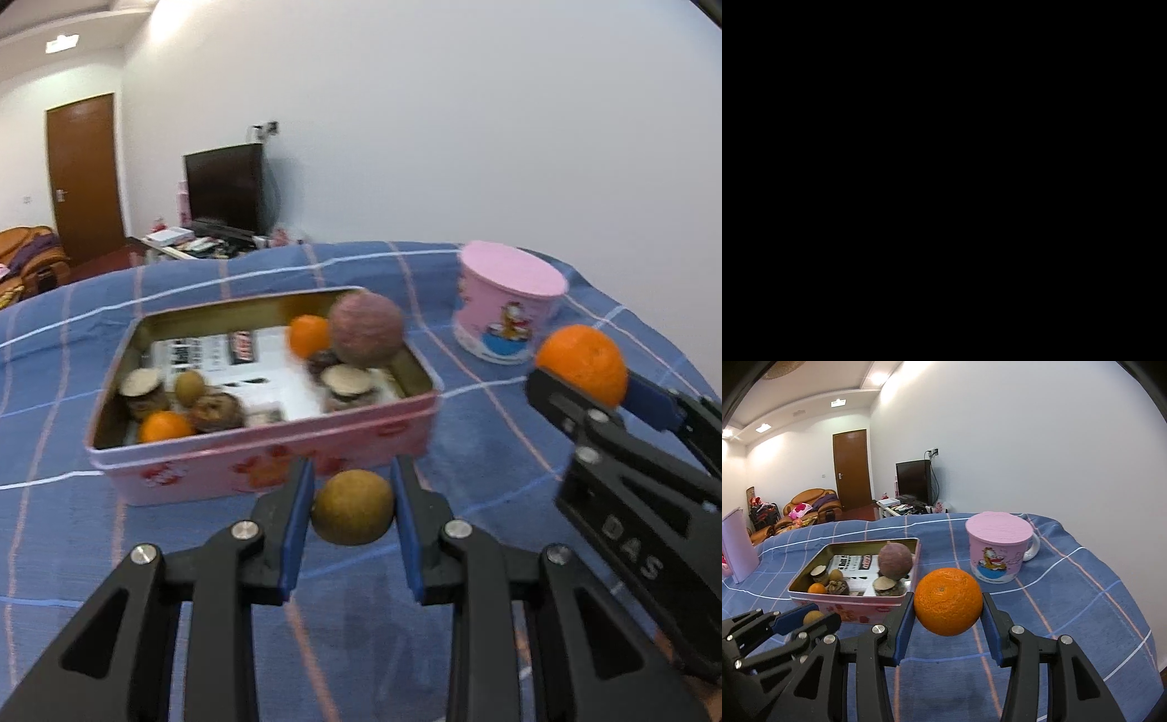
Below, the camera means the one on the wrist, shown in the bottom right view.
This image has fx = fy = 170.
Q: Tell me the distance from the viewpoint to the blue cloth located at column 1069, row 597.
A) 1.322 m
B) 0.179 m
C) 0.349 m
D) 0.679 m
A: B
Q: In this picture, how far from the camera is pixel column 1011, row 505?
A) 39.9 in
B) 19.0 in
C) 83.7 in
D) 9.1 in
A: A
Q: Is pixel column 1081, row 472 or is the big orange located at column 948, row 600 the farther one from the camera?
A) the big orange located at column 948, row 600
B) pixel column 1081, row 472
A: B
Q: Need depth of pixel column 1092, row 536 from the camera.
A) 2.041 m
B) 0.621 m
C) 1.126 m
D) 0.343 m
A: B
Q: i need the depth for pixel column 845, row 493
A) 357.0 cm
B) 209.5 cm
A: A
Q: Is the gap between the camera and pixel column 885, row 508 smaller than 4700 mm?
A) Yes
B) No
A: A
